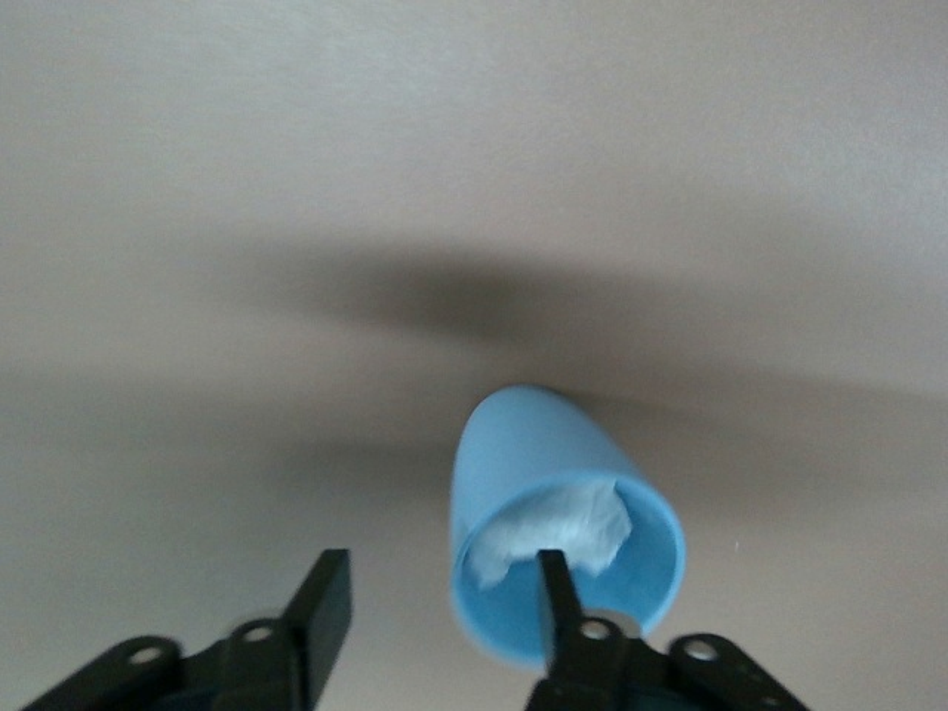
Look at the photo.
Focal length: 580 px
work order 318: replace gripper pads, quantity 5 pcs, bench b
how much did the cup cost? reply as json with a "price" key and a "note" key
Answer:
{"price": null, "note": "can't tell the price from a photo"}
Are you pointing at the cup at (548, 519) closely enough that the miss is under 1 in? Yes or no?
Answer:
No
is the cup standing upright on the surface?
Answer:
no, it's lying on its side
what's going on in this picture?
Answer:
a blue cup with some crumpled white material inside lies on a plain greyish surface, with the two black fingers of a gripper close to it.
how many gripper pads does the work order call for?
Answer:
5 pcs
